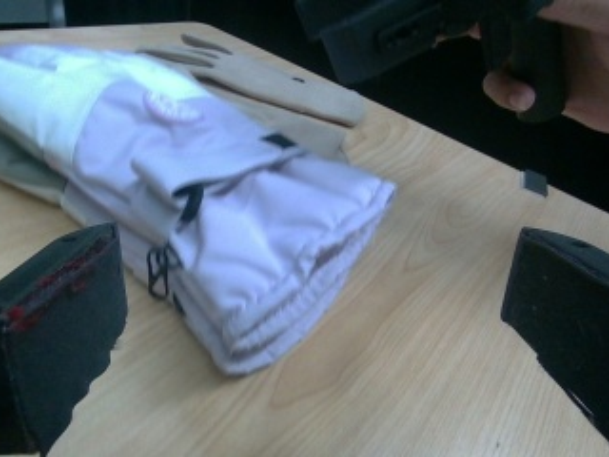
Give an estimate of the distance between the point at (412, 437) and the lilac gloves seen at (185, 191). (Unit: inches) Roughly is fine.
5in.

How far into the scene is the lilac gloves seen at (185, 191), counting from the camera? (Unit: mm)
157mm.

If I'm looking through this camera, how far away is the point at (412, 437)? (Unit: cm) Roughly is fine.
18cm.

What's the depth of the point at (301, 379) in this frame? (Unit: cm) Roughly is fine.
18cm.

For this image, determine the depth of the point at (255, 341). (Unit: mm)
160mm.

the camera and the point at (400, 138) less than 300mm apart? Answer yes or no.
No.

